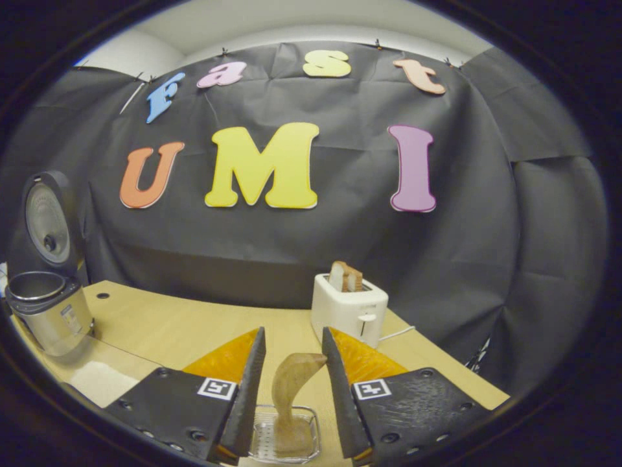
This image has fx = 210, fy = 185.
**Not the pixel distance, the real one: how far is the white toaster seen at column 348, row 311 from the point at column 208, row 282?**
18.8 inches or so.

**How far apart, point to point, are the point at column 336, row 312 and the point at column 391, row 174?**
Close to 18.1 inches.

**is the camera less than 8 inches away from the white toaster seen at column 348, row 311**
Nope

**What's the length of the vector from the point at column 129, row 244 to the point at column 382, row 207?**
About 37.1 inches.

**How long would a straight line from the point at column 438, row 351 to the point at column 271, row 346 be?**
approx 16.0 inches

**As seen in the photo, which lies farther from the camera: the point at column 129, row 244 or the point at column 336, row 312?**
The point at column 129, row 244 is further.

